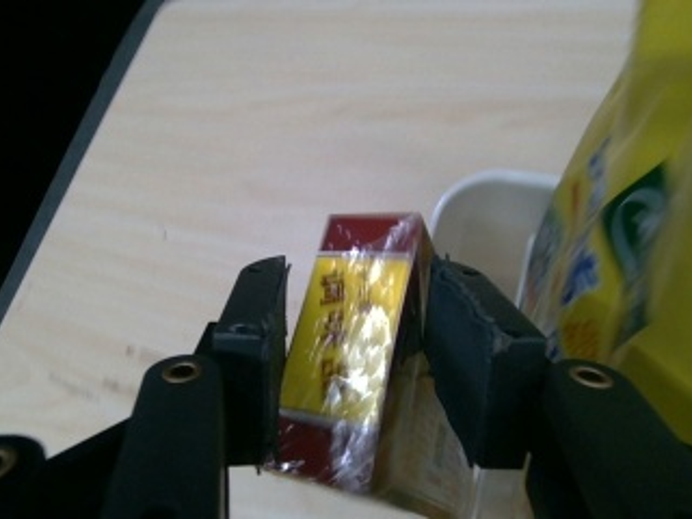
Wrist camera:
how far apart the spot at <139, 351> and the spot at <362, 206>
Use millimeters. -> The distance is about 174 mm.
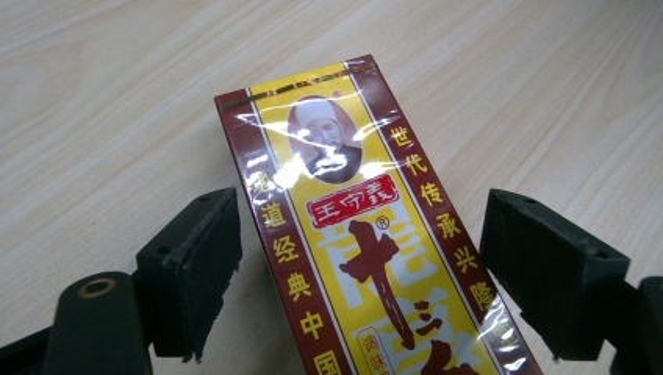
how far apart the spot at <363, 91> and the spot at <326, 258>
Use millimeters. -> The distance is about 60 mm.
